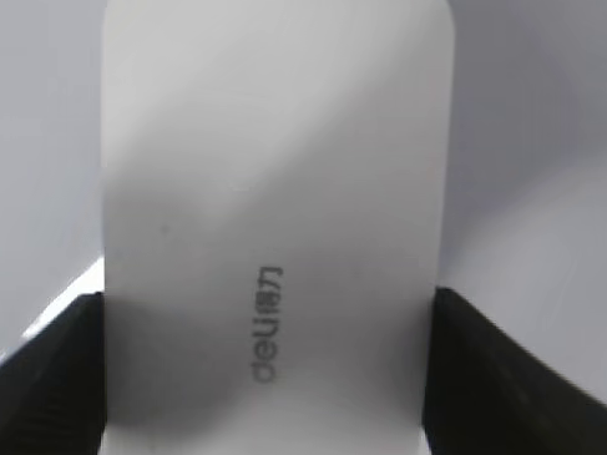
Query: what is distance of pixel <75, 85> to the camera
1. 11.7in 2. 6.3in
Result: 2.
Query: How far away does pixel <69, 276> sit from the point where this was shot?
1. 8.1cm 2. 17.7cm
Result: 2.
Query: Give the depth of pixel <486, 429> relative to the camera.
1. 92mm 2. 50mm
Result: 1.
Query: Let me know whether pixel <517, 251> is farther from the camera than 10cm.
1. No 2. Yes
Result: 2.
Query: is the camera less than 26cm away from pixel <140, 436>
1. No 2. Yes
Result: 2.
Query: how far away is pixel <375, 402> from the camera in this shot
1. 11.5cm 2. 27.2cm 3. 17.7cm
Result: 1.
